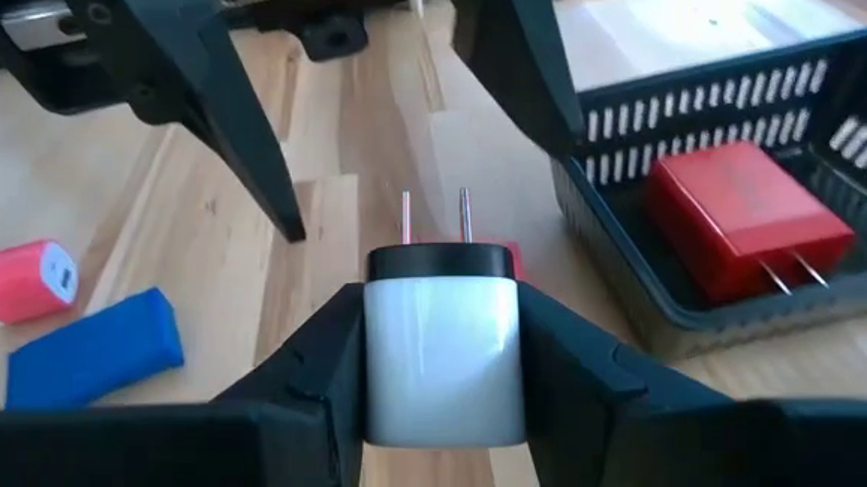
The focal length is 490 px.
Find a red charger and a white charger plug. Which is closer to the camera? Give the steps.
Red charger: pixel (740, 218), depth ~ 17.7 cm
White charger plug: pixel (442, 345), depth ~ 7.9 cm
Compare the depths: 7.9 < 17.7
Answer: white charger plug
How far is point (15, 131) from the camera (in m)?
0.357
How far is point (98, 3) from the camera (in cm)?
10.8
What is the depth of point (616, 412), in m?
0.060
